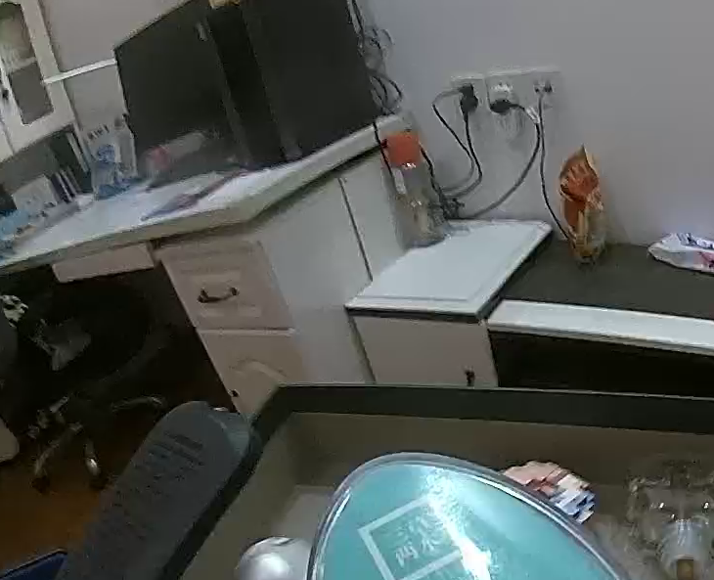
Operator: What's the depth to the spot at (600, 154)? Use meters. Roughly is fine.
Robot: 1.17 m.
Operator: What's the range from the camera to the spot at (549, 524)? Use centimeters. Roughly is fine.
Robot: 10 cm.
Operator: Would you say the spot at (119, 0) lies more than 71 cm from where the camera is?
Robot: Yes.
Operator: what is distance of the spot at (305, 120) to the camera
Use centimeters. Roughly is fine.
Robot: 121 cm.
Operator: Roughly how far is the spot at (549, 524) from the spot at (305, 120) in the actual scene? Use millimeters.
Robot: 1191 mm.
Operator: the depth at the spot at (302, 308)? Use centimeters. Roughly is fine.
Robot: 115 cm.
